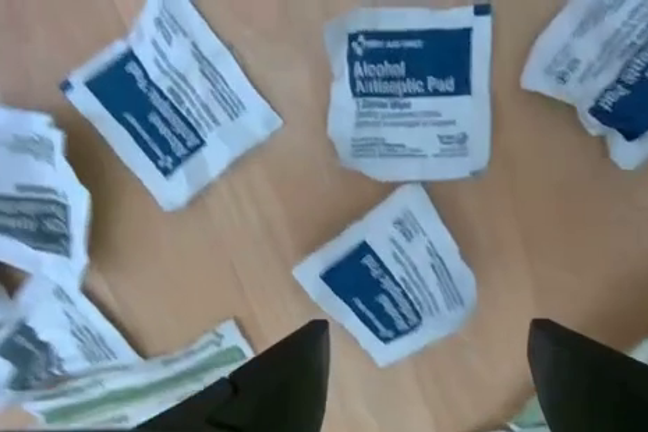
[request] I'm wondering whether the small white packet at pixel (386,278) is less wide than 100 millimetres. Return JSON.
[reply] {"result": true}
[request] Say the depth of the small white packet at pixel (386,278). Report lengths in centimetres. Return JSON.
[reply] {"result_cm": 14.8}
